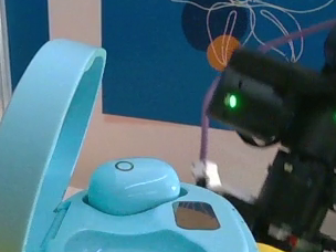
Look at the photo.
If I'm looking through this camera, how far away is pixel x=318, y=81?
Answer: Around 34 cm.
Quick check: how far is pixel x=301, y=97 from pixel x=335, y=218?
Answer: Around 47 cm.
If I drew a straight line from pixel x=203, y=25 to pixel x=318, y=81, how long would it be?
Answer: Around 41 cm.
How far does the camera sit from pixel x=301, y=97?
Answer: Around 36 cm.
Is pixel x=89, y=18 less than 100 cm out from the lens? (Y/N)
Answer: Y.
Camera distance of pixel x=335, y=218?
Answer: Around 75 cm.
